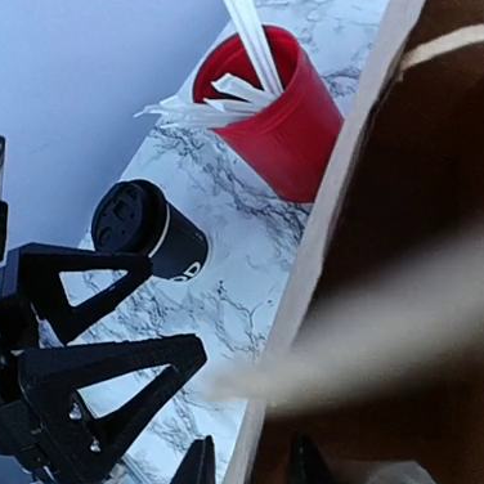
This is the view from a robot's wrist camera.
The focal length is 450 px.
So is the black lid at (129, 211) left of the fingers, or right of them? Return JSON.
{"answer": "left"}
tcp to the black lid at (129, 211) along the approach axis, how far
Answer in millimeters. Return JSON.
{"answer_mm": 308}
